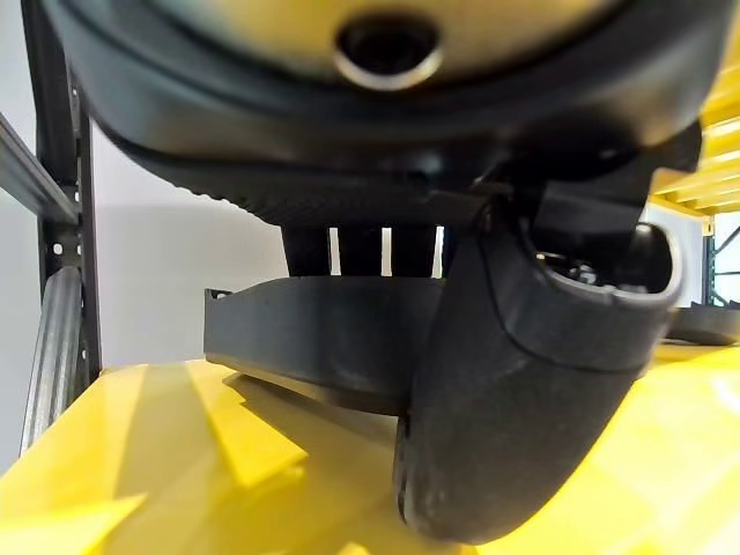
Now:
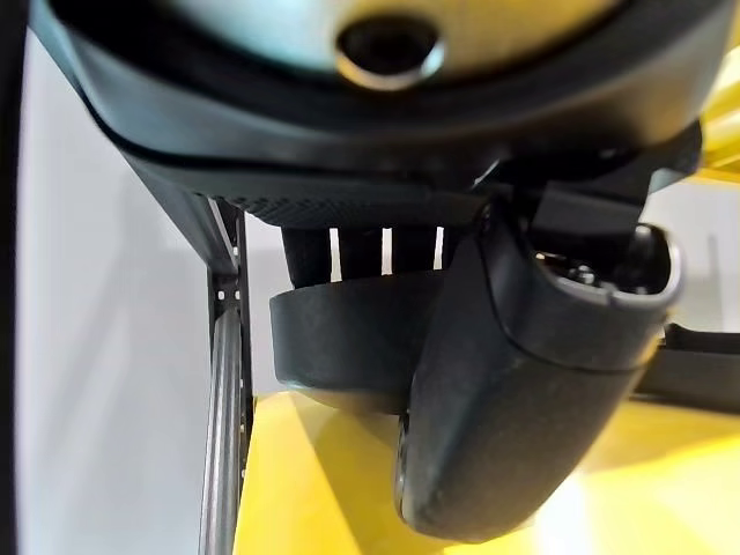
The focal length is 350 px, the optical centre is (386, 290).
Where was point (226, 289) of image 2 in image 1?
[64, 242]
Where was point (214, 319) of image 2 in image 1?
[46, 276]
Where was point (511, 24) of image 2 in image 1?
on the gripper
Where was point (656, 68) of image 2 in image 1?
on the gripper
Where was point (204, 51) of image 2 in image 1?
on the gripper
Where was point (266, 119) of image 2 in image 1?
on the gripper
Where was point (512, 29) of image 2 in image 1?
on the gripper
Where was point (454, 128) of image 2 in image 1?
on the gripper
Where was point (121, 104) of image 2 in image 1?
on the gripper
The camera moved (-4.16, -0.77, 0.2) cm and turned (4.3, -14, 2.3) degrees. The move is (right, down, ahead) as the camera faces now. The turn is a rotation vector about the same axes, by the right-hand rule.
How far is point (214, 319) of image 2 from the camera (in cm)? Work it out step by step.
In image 1: (46, 276)
Lens distortion: small
Without the rotation = (46, 276) rotated by (-4.3, 14, -2.3) degrees = (183, 312)
Parallax in x = 183 - 214 = -31 px
Pixels from centre = 183 - 386 = -203 px
Depth = (focal length · move right - pixels from centre · move ahead) / parallax = (350 · (-4.16) - (-203) · 0.2) / (-31) = (-1456 - (-40.6)) / (-31) = -1415.4 / (-31) = 45.7 cm
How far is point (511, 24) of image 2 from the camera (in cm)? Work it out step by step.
In image 1: it moves with the camera, so can't triangulate
Depth by eye ≈ 4.3 cm
